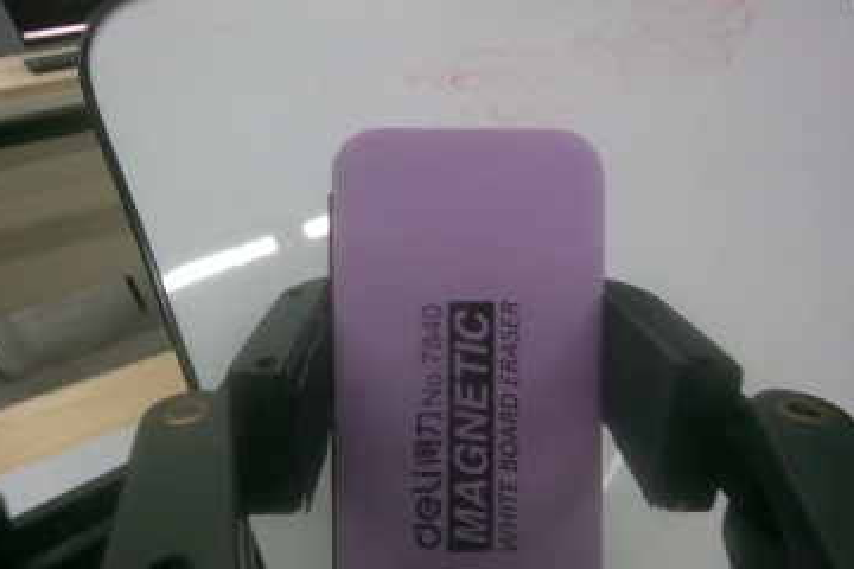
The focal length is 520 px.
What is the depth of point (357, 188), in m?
0.091
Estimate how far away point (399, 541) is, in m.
0.084
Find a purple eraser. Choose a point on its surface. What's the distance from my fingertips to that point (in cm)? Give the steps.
Where the fingertips would meet: pixel (457, 318), depth ≈ 11.4 cm
Purple eraser: pixel (470, 207), depth ≈ 9.0 cm
Ahead = object depth − fingertip depth = 9.0 − 11.4 = -2.4 cm
Right of the fingertips ≈ 0.0 cm
Down from the fingertips ≈ -2.1 cm
Straight-line distance = √(ahead² + right² + down²) = √((-2.4)² + 0.0² + (-2.1)²) = 3.2 cm
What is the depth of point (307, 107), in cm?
19.0
